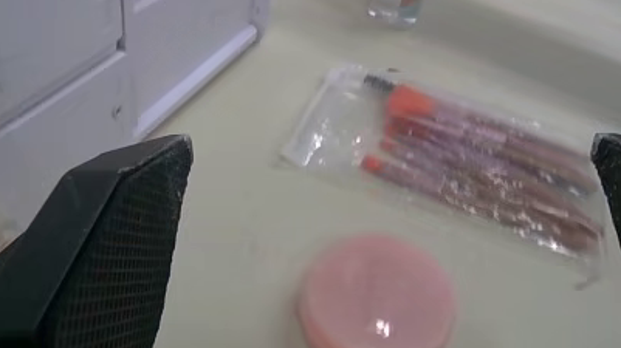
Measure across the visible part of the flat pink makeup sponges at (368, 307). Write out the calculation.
Real span ≈ 5.5 cm
Endpoints: (303, 275), (445, 346)
Apparent span = √((445 − 303)² + (346 − 275)²) = 159 px
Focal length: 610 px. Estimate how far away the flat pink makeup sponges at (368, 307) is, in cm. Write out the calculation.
Depth = focal length × real span / apparent span = 610 × 5.5 / 159 = 21.1 cm
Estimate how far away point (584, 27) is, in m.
0.417
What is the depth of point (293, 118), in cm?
30.6
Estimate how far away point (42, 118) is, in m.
0.201
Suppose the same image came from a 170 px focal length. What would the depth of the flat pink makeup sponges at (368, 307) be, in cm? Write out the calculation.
Depth = focal length × real span / apparent span = 170 × 5.5 / 159 = 5.9 cm
